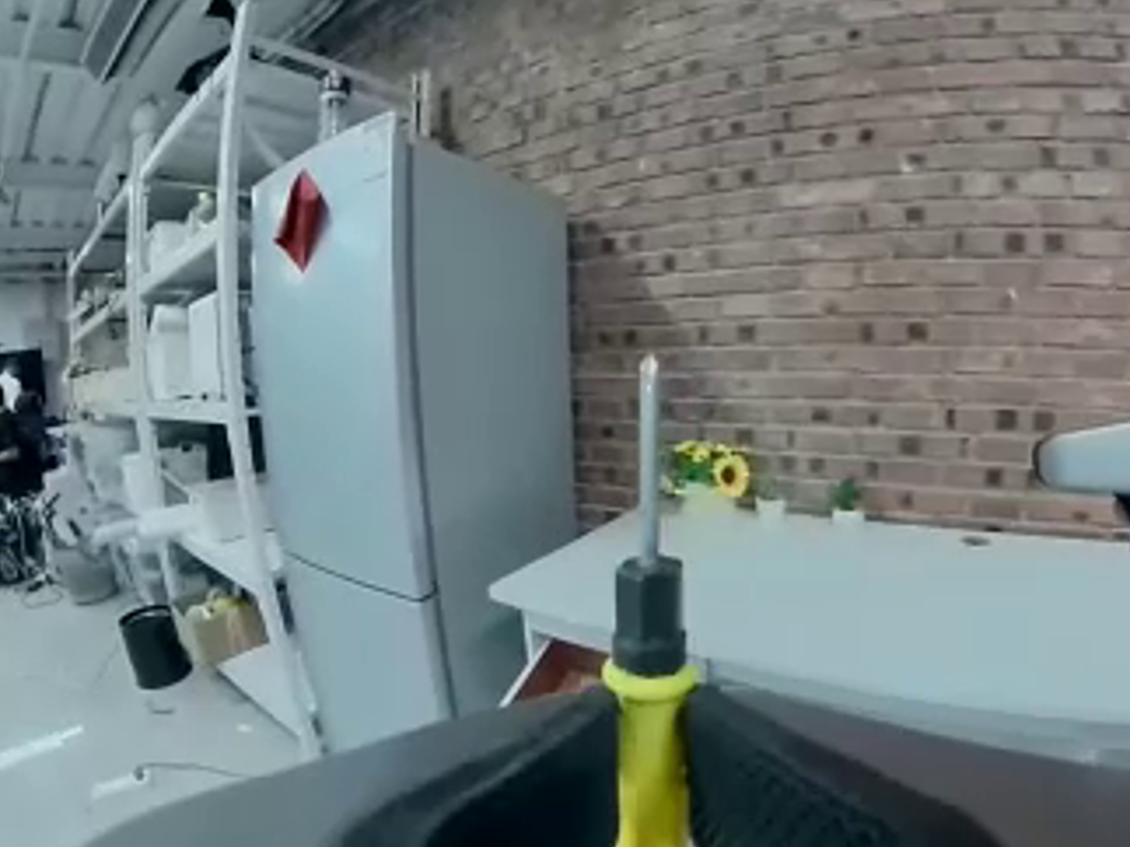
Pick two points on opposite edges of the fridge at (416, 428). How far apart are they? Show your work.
Real size ~ 69.5 cm
Edges: (265, 433), (573, 424)
Size in the image = sqrt((573 - 265)**2 + (433 - 424)**2) = 308 px
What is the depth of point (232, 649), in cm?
144.1
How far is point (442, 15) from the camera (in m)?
1.41
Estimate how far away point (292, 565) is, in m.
1.07
